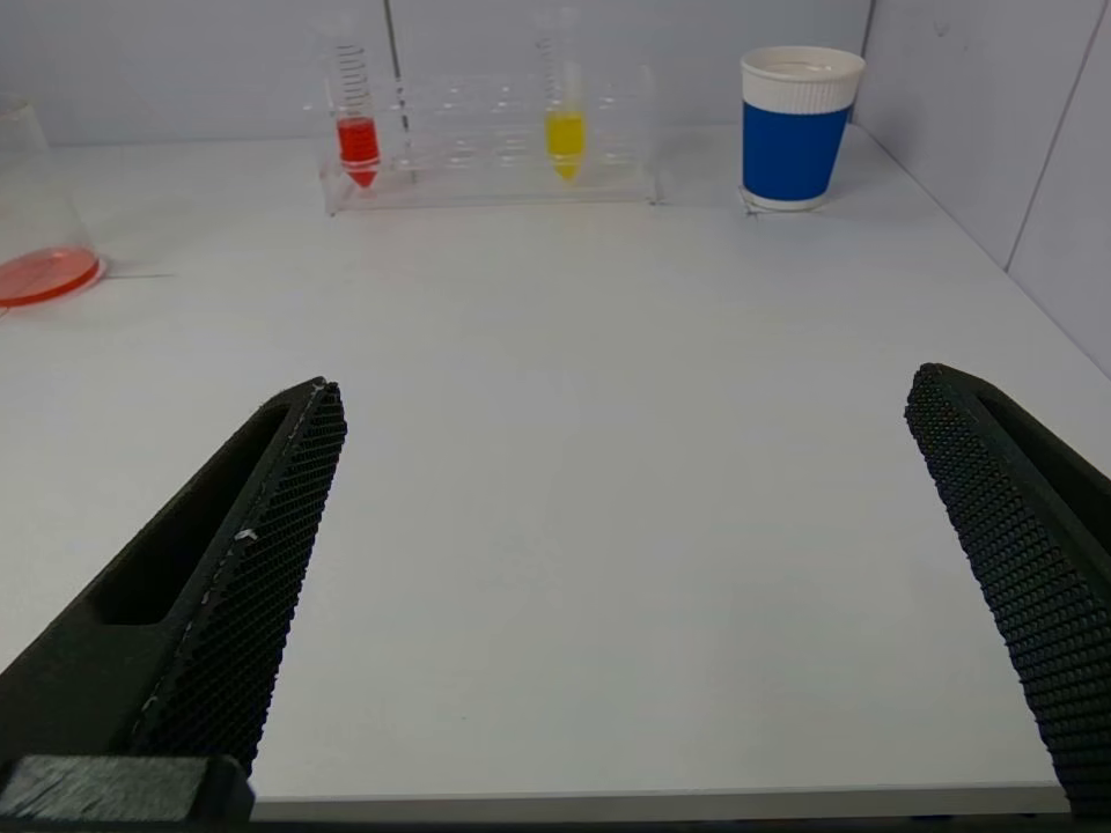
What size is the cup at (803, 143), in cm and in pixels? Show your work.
Physical span ~ 11.1 cm
Opposite edges: (803, 46), (803, 209)
Span in the image = 209 - 46 = 163 px
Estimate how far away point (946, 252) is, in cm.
46.5
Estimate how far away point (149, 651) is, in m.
0.07
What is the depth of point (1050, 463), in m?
0.10
